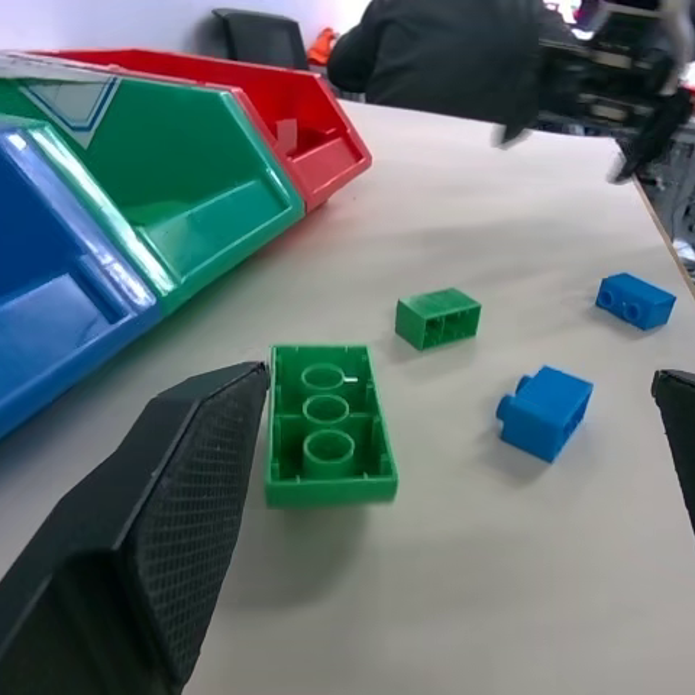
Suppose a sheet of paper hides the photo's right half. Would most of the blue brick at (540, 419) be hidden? Yes.
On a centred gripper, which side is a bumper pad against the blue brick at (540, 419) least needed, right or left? Left.
